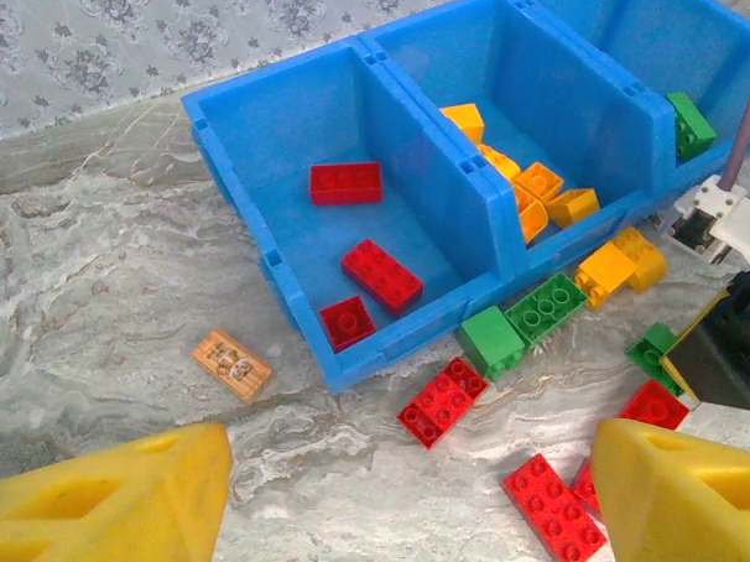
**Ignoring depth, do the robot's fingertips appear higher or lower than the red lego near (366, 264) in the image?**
Lower

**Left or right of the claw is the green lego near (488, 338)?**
right

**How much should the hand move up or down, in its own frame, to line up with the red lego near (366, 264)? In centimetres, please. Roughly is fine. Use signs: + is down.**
10

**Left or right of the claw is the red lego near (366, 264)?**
left

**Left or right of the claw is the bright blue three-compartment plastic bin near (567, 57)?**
right

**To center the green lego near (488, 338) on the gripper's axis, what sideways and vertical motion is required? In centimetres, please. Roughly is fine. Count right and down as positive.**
[6, 13]

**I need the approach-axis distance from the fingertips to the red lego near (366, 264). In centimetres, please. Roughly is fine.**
29

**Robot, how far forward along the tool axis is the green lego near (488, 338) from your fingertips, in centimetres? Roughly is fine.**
23

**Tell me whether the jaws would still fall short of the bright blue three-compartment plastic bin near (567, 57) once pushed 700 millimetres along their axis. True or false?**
False

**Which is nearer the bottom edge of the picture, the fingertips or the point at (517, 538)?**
The point at (517, 538)

